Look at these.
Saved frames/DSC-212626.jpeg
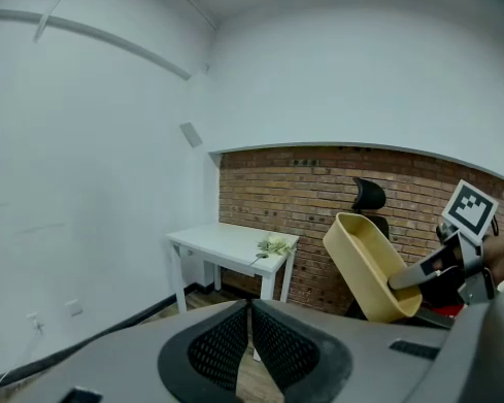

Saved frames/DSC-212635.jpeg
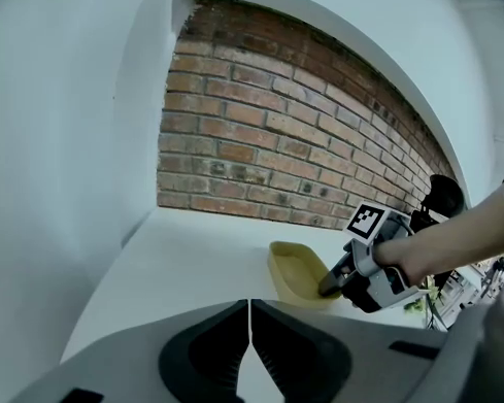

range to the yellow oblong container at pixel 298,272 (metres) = 0.318
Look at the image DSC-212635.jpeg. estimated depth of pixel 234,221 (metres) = 0.497
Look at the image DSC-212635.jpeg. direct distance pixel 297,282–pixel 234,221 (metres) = 0.275
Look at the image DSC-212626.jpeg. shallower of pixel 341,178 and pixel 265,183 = pixel 341,178
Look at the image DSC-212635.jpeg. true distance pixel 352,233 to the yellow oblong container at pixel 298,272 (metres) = 0.161
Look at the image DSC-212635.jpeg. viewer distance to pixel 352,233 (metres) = 0.214
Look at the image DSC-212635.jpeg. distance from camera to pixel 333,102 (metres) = 0.474
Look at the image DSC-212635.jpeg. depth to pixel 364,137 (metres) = 0.539
